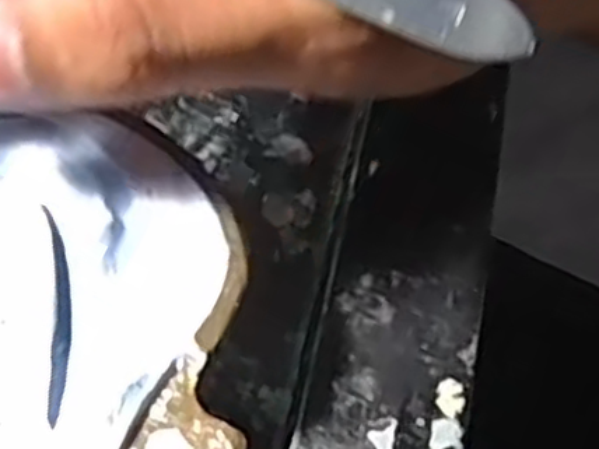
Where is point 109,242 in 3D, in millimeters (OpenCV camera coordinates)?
(-33, 3, 164)

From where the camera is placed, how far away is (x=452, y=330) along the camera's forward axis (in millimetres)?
198

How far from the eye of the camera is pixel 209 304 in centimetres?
16.1

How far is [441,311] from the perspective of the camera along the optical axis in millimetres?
200

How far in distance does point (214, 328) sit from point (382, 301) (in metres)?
0.052

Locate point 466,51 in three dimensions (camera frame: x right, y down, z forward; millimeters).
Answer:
(24, -26, 140)

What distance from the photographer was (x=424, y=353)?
195 mm

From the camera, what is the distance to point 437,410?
18.9cm

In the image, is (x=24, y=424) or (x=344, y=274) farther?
(x=344, y=274)

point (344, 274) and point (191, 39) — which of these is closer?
point (191, 39)

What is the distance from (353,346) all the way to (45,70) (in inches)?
3.48

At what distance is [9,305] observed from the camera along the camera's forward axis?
159 millimetres

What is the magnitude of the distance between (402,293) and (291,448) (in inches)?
1.62

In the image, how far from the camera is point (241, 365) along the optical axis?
0.606ft

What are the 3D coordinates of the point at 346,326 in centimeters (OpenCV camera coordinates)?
(0.9, 2.1, 19.6)

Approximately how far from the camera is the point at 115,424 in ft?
0.490

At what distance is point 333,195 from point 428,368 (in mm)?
43

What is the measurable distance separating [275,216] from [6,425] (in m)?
0.078

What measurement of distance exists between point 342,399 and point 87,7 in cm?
9.3

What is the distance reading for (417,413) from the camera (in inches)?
7.41
